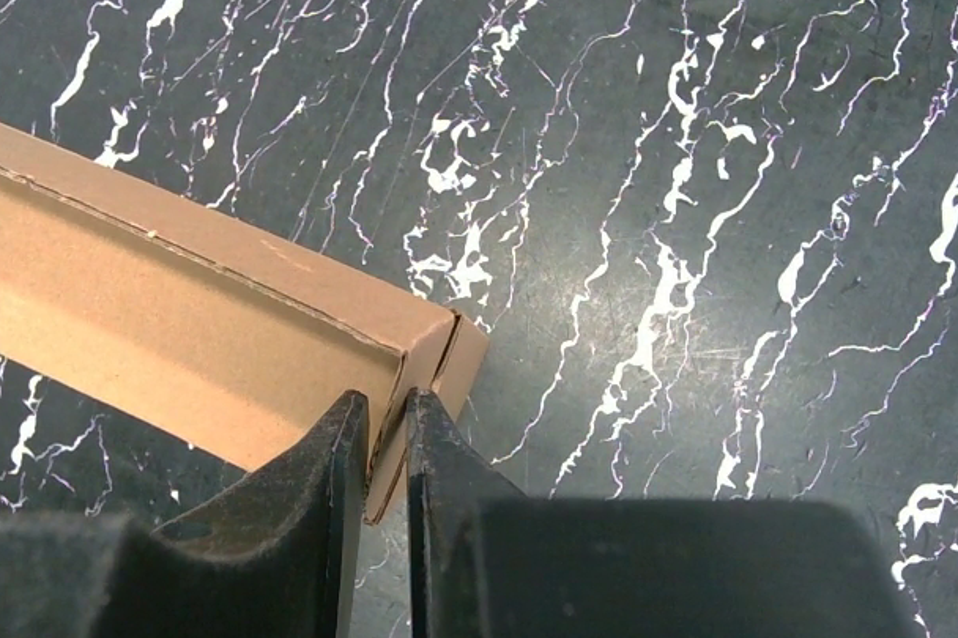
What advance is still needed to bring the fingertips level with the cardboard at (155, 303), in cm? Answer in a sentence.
The along-axis distance from the fingertips to the cardboard works out to 4.1 cm.
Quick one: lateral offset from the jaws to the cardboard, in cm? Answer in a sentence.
Centering the tool tip on the cardboard calls for a sideways translation of 6.2 cm left.
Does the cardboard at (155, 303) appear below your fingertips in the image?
No.
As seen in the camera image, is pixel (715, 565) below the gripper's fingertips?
Yes.
